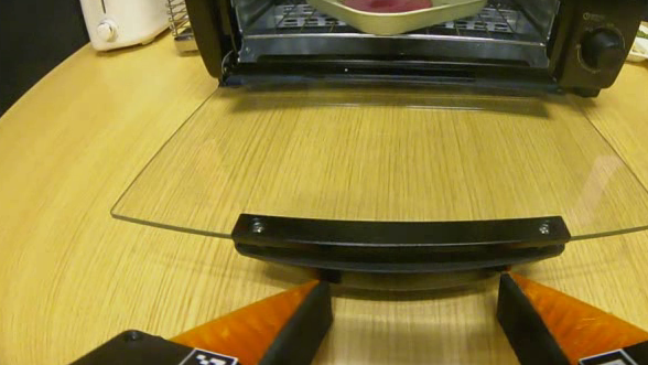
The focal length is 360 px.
Q1. Could you estimate how far the spot at pixel (522, 363) is from the camera? Measure in inches. Format: JSON
A1. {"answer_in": 3.8}

Q2. If you measured from the camera, would the spot at pixel (477, 242) or the spot at pixel (163, 281) be closer? Format: JSON
A2. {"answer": "spot at pixel (477, 242)"}

Q3. Can you tell how far the spot at pixel (647, 290) is from the camera? Measure in inches. Format: JSON
A3. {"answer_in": 4.5}

